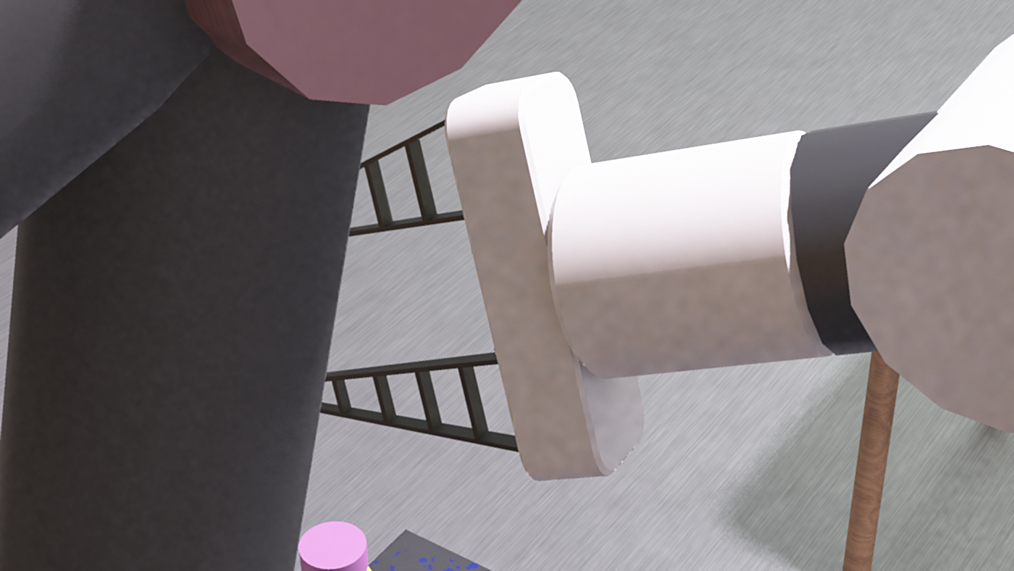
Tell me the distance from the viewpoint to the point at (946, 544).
about 180.8 cm
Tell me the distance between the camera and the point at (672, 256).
about 51.2 cm
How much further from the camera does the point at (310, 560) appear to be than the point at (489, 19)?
about 40.6 cm
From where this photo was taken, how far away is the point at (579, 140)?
about 56.9 cm
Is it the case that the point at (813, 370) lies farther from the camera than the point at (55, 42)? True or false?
true
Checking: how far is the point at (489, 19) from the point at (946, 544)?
about 156.9 cm
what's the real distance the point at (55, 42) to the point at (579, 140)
about 29.5 cm
